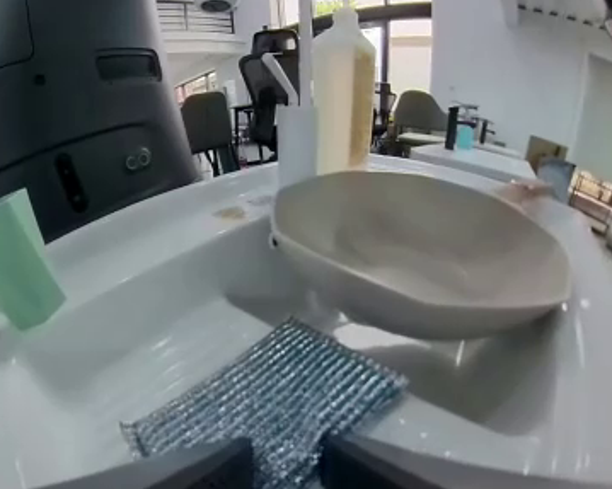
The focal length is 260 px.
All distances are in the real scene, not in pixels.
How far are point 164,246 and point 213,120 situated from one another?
6.678 feet

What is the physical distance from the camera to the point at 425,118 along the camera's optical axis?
6.344 ft

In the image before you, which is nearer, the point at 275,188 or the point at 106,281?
the point at 106,281

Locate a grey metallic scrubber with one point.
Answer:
(277, 397)

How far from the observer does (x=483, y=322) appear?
134 millimetres

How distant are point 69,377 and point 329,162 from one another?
0.429m

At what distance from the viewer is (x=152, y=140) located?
1.352 ft

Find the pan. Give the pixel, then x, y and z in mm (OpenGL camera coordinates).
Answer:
[432,242], at (182, 8, -361)

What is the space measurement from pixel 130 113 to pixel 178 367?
0.420 m

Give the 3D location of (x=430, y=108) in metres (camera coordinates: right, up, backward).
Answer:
(0.942, 1.074, -1.869)

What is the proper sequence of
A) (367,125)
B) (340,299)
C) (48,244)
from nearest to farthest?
(340,299) < (48,244) < (367,125)

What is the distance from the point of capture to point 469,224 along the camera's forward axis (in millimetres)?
337

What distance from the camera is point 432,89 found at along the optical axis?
13.088 feet

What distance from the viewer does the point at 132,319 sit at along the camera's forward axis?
0.599ft

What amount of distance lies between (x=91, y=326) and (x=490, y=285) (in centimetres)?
41.7

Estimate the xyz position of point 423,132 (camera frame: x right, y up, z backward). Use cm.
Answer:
(97.3, 96.8, -208.7)

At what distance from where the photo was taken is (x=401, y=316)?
0.145m

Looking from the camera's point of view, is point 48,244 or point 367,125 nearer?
point 48,244

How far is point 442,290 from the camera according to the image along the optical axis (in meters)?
0.295
